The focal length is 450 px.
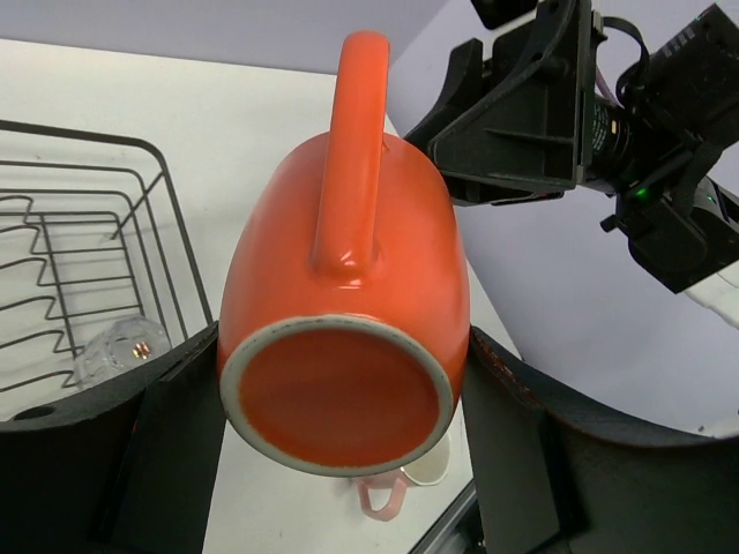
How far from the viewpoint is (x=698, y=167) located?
279 millimetres

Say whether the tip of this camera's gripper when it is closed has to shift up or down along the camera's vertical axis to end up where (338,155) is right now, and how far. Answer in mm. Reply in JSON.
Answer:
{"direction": "up", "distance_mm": 47}

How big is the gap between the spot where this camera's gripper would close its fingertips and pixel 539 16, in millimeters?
198

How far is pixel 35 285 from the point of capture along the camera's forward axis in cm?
39.8

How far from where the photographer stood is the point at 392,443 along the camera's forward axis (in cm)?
11.9

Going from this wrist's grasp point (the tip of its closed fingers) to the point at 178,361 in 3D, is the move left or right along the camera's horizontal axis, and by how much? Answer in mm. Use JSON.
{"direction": "left", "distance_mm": 39}

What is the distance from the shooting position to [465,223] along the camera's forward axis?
0.887m

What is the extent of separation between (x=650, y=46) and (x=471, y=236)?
1.325ft

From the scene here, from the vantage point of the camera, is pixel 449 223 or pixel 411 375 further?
pixel 449 223

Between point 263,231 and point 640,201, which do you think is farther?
point 640,201

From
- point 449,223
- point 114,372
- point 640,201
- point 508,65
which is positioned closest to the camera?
point 449,223

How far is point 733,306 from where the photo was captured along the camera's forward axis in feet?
1.040

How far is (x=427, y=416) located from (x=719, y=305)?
1.036ft

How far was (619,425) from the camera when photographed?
0.232 ft

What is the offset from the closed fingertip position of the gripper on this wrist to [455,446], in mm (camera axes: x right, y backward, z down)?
(130, -489, 218)

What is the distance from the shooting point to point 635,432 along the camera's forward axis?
6.6 cm

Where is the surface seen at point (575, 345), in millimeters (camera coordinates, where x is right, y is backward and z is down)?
(373, -808, 118)

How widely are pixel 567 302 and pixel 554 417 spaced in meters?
0.792

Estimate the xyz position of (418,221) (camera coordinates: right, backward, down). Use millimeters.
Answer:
(14, -122, -16)

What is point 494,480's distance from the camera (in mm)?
106

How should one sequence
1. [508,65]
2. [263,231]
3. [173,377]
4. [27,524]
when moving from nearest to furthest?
[27,524], [173,377], [263,231], [508,65]

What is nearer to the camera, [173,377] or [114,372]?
[173,377]

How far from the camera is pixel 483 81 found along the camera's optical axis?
0.899ft

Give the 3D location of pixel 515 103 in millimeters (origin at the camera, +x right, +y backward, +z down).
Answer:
(73, -221, -87)

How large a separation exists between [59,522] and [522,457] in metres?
0.077

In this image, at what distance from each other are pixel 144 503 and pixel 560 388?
85 mm

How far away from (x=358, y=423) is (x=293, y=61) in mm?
749
